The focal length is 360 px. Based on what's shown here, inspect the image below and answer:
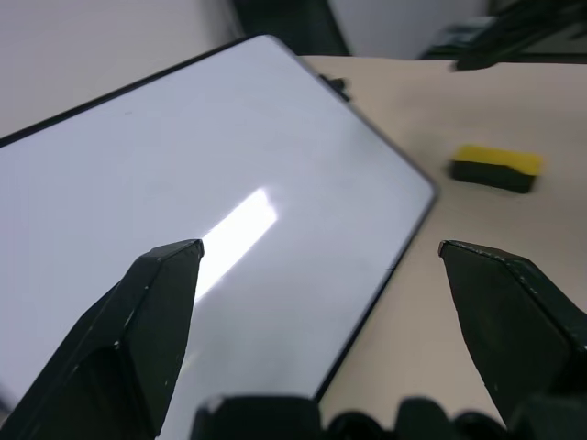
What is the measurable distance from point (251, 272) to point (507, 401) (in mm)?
135

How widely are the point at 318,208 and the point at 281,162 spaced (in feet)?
0.126

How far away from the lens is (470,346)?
8.8 centimetres

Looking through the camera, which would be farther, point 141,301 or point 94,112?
point 94,112

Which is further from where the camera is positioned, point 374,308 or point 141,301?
point 374,308

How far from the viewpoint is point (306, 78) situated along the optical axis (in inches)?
11.21

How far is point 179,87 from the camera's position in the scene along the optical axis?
23.1 cm

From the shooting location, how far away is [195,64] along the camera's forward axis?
0.247 m

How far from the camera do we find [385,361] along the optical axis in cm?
20.2

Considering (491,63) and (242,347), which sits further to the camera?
(491,63)

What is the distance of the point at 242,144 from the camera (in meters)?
0.228

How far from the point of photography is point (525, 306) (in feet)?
0.225

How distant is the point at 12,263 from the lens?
5.92 inches

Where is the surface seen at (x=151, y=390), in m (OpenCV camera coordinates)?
(-0.026, 0.032, 0.067)

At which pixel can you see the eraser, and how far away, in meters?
(493,168), 0.307 meters

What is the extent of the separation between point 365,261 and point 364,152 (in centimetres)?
9.0

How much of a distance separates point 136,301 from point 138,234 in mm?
122

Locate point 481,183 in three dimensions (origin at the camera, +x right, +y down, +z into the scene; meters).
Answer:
(0.166, -0.033, 0.318)
